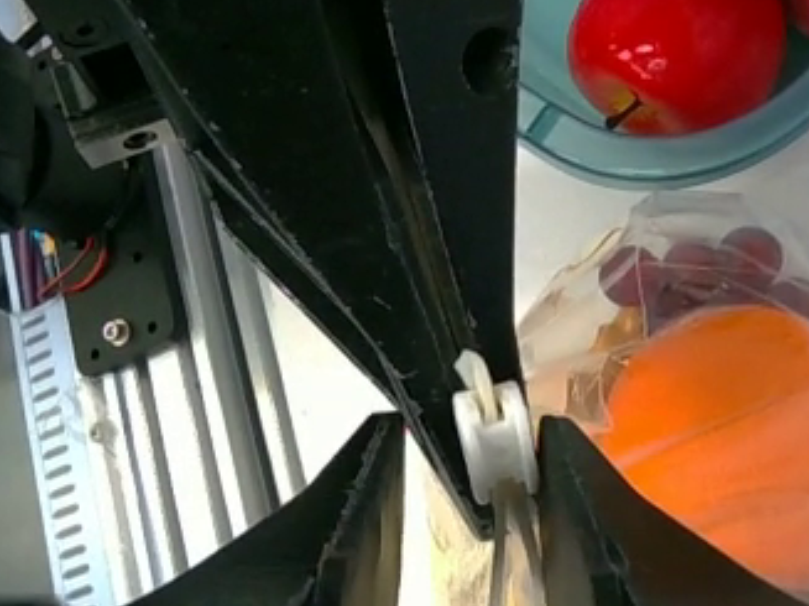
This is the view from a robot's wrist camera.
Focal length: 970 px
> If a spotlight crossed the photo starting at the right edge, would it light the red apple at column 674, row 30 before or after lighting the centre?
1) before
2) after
1
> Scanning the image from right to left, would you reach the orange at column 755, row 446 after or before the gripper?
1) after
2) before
2
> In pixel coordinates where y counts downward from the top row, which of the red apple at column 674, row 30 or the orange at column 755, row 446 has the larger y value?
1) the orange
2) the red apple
1
